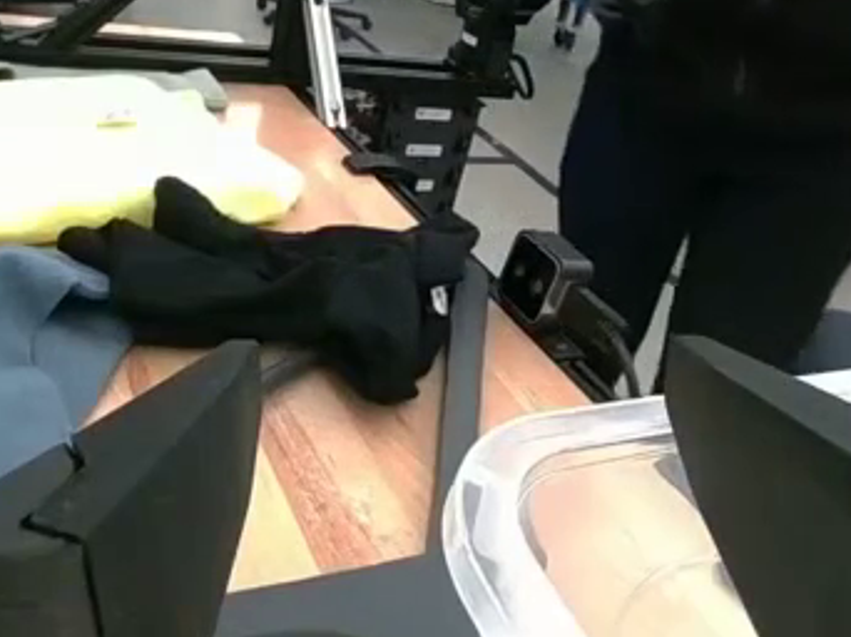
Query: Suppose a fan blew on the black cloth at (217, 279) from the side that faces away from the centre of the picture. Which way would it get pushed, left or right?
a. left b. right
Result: b.
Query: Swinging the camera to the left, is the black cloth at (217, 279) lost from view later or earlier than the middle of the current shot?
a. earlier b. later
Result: b.
